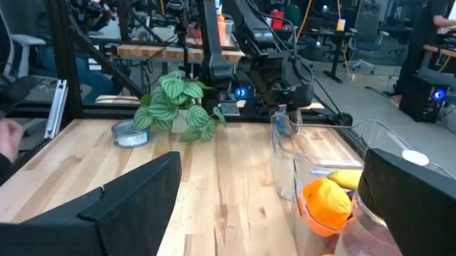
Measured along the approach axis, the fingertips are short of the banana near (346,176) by 11.2in.
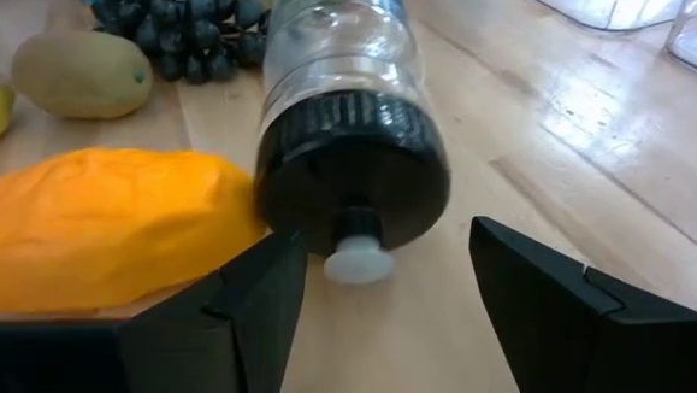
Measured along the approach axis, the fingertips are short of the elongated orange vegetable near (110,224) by 0.3in.
